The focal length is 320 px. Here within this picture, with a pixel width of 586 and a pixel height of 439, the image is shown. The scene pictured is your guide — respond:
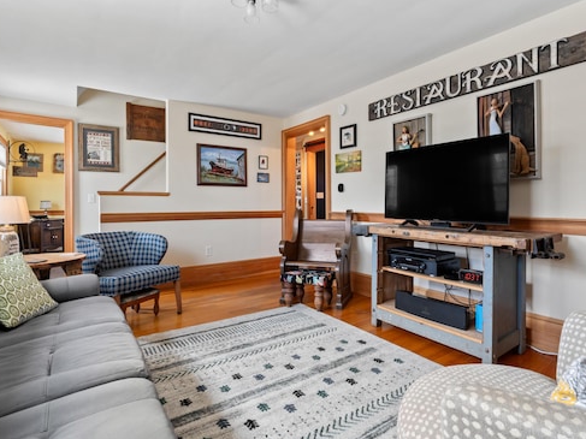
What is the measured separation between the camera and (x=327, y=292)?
10.2 feet

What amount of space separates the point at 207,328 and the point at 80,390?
150 centimetres

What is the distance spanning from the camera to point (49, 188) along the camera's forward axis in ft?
21.2

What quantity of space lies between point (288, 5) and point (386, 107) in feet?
5.04

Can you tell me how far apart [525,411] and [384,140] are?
2846mm

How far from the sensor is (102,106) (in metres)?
4.21

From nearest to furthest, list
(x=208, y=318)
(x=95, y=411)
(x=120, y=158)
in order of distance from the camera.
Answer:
(x=95, y=411) → (x=208, y=318) → (x=120, y=158)

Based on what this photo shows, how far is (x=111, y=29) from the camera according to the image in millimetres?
2242

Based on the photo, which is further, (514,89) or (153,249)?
(153,249)

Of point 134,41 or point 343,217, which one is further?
point 343,217

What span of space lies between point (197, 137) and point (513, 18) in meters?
3.36

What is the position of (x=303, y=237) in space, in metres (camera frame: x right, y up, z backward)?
(0.13, -0.19, -3.61)

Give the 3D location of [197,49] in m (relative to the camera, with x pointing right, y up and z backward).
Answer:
(-0.74, 1.34, -2.55)

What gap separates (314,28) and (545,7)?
4.77ft

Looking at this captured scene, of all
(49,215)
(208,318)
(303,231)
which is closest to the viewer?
(208,318)

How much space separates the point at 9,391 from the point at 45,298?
914 mm

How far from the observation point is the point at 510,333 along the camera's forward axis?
2043 mm

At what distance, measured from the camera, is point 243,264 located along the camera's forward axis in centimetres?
443

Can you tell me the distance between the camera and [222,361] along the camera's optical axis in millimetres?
2042

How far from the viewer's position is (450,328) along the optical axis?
212cm

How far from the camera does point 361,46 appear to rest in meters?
2.44

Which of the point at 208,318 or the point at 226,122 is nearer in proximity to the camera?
the point at 208,318

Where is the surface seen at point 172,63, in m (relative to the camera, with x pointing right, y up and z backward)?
(-1.03, 1.35, -2.80)
